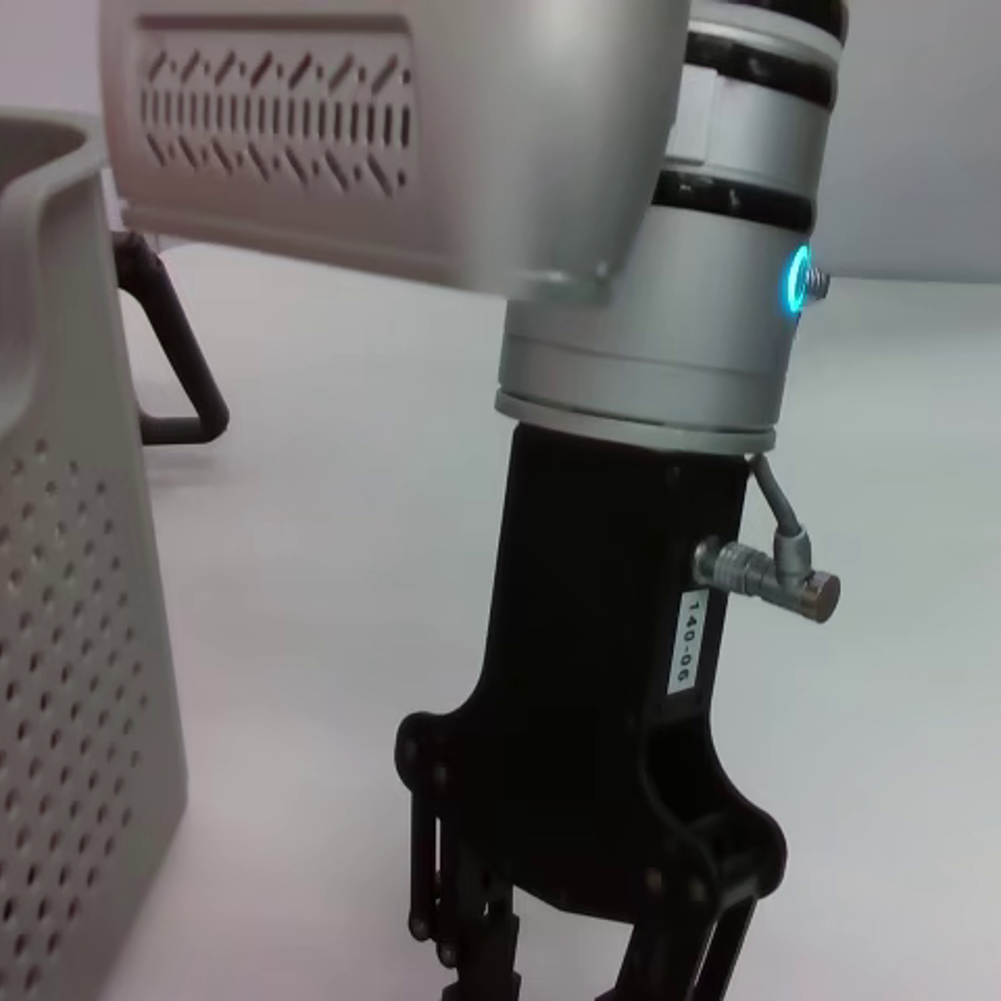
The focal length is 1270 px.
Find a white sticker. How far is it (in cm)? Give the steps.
Pixel: (695, 599)
Edge pixels: (681, 691), (695, 591)
Apparent span = sqrt((695 - 681)^2 + (691 - 591)^2) = 101 px
Actual span: about 1.8 cm
Distance = focal length * actual span / apparent span = 1270 * 1.8 / 101 = 22.6 cm
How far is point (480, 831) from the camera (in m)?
0.234
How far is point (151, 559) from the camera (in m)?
0.321
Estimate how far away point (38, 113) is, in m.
0.306
